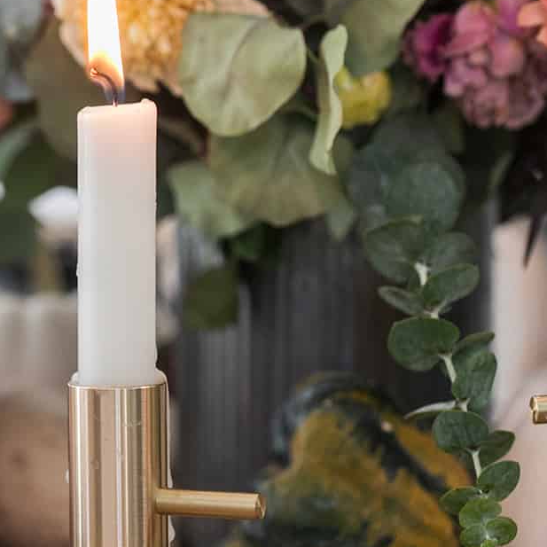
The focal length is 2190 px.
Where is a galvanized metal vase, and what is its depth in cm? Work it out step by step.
Position in the image: (284, 355)
Opposite edges: (175, 480), (477, 211)
Apparent size = √((477 − 175)² + (480 − 211)²) = 404 px
Actual size ≈ 14.2 cm
Distance = focal length × actual size / apparent size = 2190 × 14.2 / 404 = 77.0 cm
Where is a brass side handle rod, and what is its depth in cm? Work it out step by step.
Position in the image: (209, 503)
Opposite edges: (154, 499), (264, 506)
Apparent size = √((264 − 154)² + (506 − 499)²) = 110 px
Actual size ≈ 2.9 cm
Distance = focal length × actual size / apparent size = 2190 × 2.9 / 110 = 57.7 cm
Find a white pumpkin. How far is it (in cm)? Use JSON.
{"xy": [21, 478], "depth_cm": 81.2}
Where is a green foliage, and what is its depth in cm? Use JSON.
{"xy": [427, 290], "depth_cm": 63.0}
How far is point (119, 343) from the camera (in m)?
0.591
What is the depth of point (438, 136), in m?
0.696
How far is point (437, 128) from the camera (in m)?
0.699
